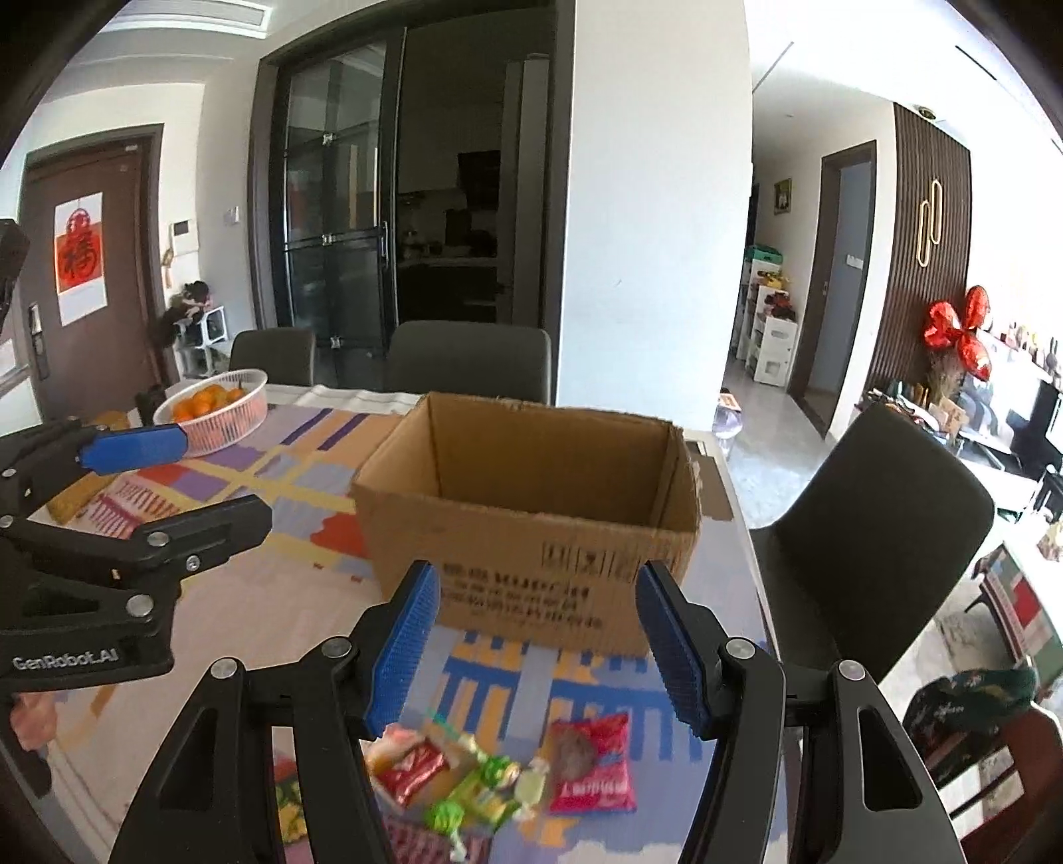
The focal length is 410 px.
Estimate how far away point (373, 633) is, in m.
0.081
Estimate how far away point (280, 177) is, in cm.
133.5
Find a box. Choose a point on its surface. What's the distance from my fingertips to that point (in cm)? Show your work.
Where the fingertips would meet: at (540, 570), depth ≈ 12.9 cm
Box: at (544, 559), depth ≈ 25.1 cm
Ahead = object depth - fingertip depth = 25.1 - 12.9 = 12.2 cm
Right of the fingertips ≈ 0.3 cm
Down from the fingertips ≈ 2.7 cm
Distance = √(ahead² + right² + down²) = √(12.2² + 0.3² + 2.7²) = 12.5 cm
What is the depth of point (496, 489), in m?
0.413
